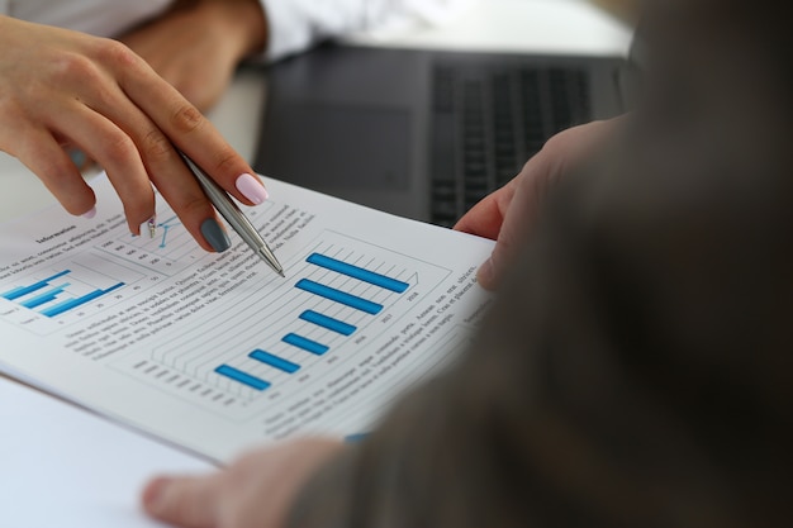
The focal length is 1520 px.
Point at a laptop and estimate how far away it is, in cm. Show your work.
Position in the image: (423, 120)
Edge pixels: (259, 141), (621, 100)
Size in the image = √((621 - 259)² + (141 - 100)²) = 364 px
Actual size ≈ 26.5 cm
Depth = focal length · actual size / size in the image = 1520 · 26.5 / 364 = 110.7 cm
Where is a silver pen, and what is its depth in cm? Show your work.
Position in the image: (233, 215)
Edge pixels: (181, 153), (284, 276)
Size in the image = √((284 - 181)² + (276 - 153)²) = 160 px
Actual size ≈ 9.3 cm
Depth = focal length · actual size / size in the image = 1520 · 9.3 / 160 = 88.4 cm
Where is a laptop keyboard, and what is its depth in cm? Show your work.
Position in the image: (495, 128)
Edge pixels: (432, 180), (574, 67)
Size in the image = √((574 - 432)² + (180 - 67)²) = 181 px
Actual size ≈ 13.2 cm
Depth = focal length · actual size / size in the image = 1520 · 13.2 / 181 = 110.9 cm
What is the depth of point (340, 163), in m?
1.040
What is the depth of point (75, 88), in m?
0.919
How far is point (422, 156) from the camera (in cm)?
105.5
